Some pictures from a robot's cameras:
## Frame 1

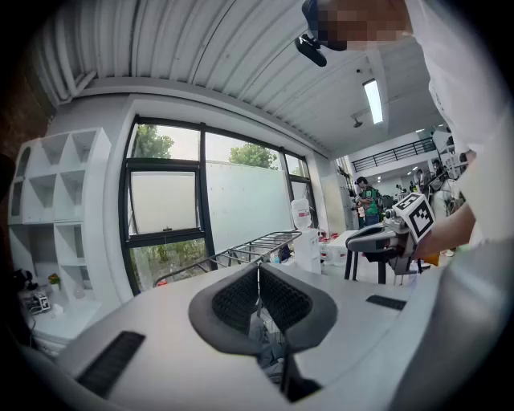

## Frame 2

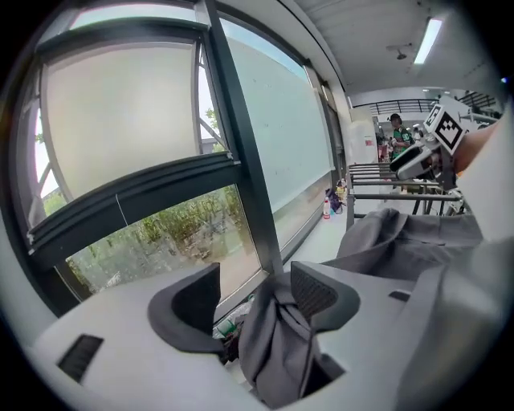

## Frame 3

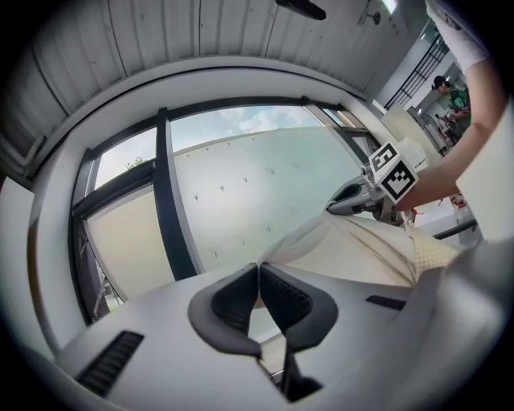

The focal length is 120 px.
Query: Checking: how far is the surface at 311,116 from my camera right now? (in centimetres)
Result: about 121 cm
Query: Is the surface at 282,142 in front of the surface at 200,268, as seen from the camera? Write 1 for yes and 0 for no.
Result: 0
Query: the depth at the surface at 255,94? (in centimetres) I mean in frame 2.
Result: about 59 cm
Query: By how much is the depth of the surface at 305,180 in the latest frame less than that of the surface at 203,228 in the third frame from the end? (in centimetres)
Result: 51 cm
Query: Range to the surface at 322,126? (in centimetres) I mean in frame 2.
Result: about 137 cm
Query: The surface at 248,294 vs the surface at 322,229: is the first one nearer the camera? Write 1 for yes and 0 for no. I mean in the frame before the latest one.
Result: 1
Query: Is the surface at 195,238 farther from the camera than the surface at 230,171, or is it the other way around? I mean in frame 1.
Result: the surface at 230,171
